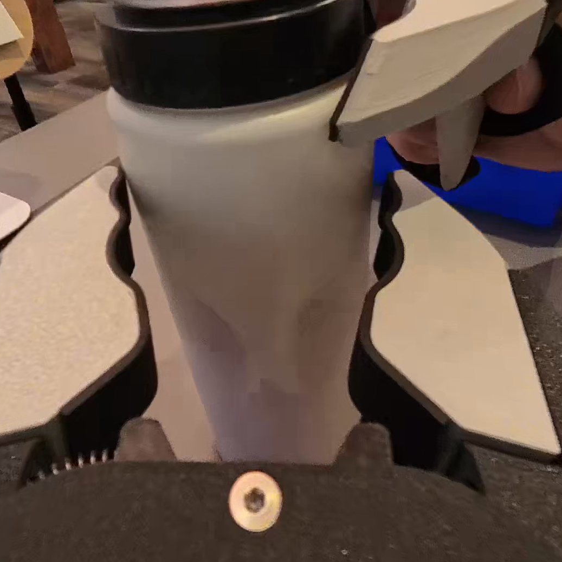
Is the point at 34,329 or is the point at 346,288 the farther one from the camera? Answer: point at 346,288
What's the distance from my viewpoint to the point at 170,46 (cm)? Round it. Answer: 8
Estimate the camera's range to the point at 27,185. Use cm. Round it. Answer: 41
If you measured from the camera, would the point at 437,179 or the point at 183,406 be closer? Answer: point at 437,179
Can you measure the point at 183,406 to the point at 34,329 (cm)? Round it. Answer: 18
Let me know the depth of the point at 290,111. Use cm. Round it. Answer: 9
